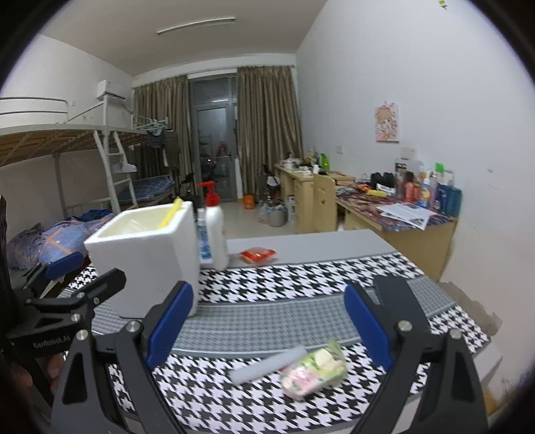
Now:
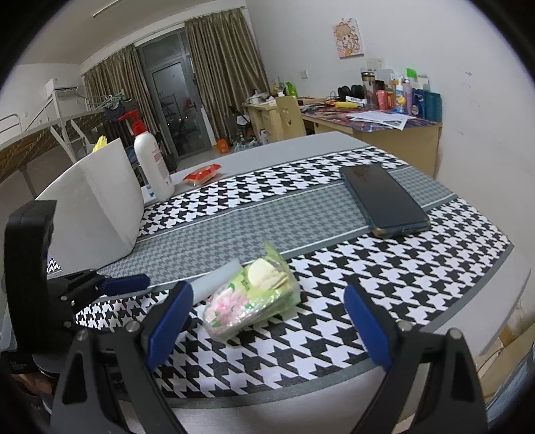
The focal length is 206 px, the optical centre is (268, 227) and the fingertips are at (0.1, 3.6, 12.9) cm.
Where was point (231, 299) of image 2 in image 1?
[306, 374]
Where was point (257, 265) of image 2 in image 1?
[322, 353]
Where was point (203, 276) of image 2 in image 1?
[276, 354]
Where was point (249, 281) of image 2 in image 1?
[317, 363]
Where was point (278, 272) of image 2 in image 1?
[338, 360]
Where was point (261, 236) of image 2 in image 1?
[315, 328]
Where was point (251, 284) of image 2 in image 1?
[319, 365]
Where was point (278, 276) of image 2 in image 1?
[338, 363]
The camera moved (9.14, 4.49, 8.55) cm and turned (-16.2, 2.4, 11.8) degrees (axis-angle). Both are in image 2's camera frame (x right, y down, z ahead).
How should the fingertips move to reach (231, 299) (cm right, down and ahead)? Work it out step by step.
In image 1: (306, 374)
Lens distortion: too large to triangulate
Estimated depth ≈ 15.2 cm
Right of the camera ≈ -2.8 cm
Down from the camera ≈ 5.6 cm
Offset = (right, down, depth) - fingertips = (-2.8, 5.6, 15.2) - (0.1, 3.6, 12.9) = (-2.9, 2.0, 2.3) cm
Between the fingers? no
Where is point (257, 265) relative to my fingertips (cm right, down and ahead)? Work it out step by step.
In image 1: (322, 353)
Lens distortion: too large to triangulate
Estimated depth ≈ 17.0 cm
Right of the camera = (x - centre x) * depth / focal length = (257 - 268) * 17.0 / 206 = -0.9 cm
Down from the camera = (y - centre y) * depth / focal length = (265 - 227) * 17.0 / 206 = 3.1 cm
Offset = (right, down, depth) - fingertips = (-0.9, 3.1, 17.0) - (0.1, 3.6, 12.9) = (-1.0, -0.5, 4.1) cm
Between the fingers? no
